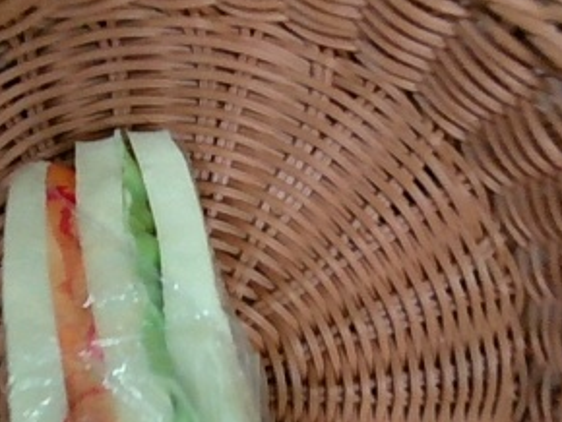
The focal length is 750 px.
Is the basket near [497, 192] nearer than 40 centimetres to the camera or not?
yep

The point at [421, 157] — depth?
Approximately 21.5 centimetres.

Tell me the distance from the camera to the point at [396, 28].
The depth is 19.8 centimetres.

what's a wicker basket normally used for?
holding or carrying things

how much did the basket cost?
Can't tell its price from the photo.

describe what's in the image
A plastic-wrapped sandwich with white bread and orange and green fillings sits at the left side of a brown wicker basket.

